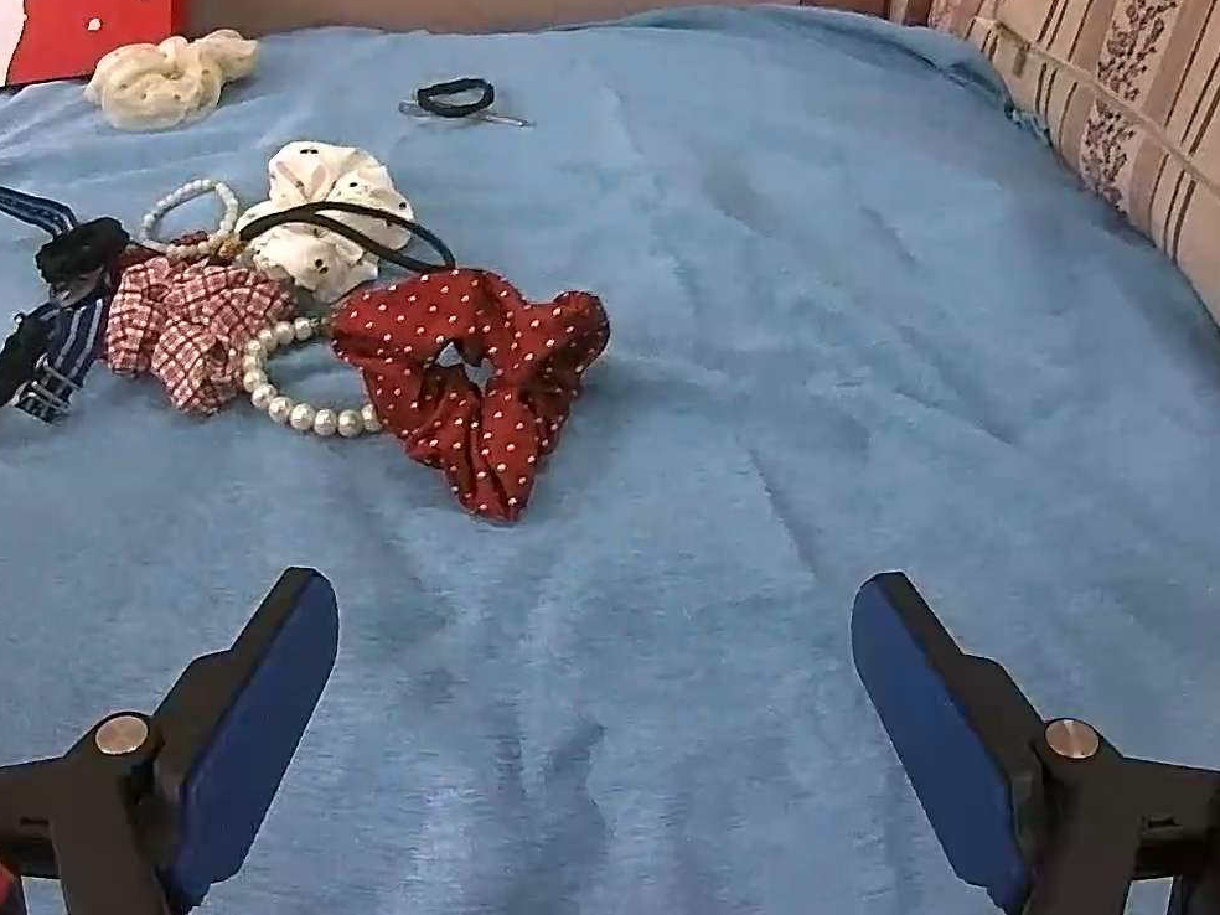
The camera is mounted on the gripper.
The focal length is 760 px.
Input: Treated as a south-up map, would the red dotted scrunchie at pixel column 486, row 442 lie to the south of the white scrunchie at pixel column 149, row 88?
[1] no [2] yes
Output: 1
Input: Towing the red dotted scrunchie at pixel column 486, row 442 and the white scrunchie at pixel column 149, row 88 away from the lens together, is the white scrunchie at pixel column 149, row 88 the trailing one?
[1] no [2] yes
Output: 1
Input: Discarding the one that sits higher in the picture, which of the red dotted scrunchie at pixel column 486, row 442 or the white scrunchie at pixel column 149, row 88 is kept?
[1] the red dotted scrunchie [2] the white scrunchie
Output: 1
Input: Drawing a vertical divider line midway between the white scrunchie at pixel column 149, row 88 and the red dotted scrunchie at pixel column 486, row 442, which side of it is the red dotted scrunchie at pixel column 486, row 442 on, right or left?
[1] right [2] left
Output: 1
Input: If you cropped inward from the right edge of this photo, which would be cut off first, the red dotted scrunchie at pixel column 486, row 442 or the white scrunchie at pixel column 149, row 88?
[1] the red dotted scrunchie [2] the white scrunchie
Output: 1
